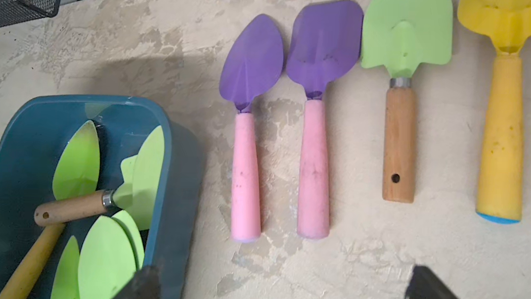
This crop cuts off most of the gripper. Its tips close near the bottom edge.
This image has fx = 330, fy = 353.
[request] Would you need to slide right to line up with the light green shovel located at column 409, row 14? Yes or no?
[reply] Yes.
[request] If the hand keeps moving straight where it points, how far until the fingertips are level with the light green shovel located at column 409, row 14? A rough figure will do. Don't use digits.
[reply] Two hundred eighteen millimetres.
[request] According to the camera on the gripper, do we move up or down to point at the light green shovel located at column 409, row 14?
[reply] Up.
